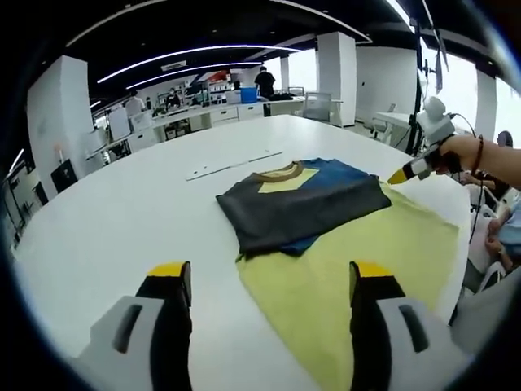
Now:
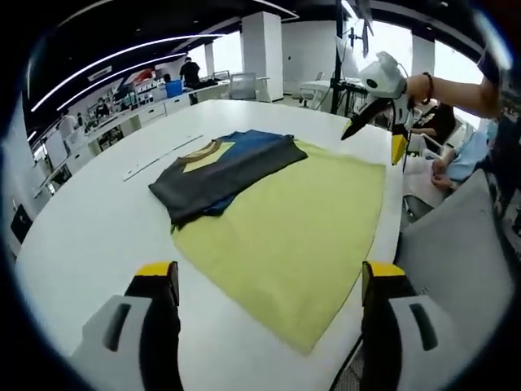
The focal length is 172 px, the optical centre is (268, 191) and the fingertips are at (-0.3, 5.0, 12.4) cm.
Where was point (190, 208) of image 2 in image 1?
[266, 240]
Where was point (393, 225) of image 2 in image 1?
[454, 296]
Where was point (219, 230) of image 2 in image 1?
[295, 275]
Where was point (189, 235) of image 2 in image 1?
[258, 271]
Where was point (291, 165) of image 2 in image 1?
[375, 213]
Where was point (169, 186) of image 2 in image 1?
[241, 204]
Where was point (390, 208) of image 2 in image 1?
[455, 276]
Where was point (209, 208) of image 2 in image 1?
[288, 245]
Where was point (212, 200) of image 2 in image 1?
[291, 237]
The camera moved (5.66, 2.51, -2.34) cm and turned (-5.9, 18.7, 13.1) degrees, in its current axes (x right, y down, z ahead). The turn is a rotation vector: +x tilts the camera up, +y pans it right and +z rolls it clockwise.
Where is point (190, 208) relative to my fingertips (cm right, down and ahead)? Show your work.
Match in image 1: (266, 240)
Lens distortion: too large to triangulate
Estimated depth: about 24.6 cm
Right of the camera: about -11.9 cm
Down from the camera: about 2.8 cm
From the fingertips = (right, down, depth) - fingertips = (-11.9, 2.8, 24.6) - (-0.3, 5.0, 12.4) = (-11.6, -2.2, 12.2) cm
Between the fingers? no
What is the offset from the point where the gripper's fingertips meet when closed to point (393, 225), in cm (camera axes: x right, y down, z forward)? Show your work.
Match in image 1: (454, 296)
Lens distortion: too large to triangulate
Estimated depth: about 21.2 cm
Right of the camera: about 19.5 cm
Down from the camera: about 5.3 cm
From the fingertips = (right, down, depth) - fingertips = (19.5, 5.3, 21.2) - (-0.3, 5.0, 12.4) = (19.8, 0.3, 8.8) cm
Between the fingers? no
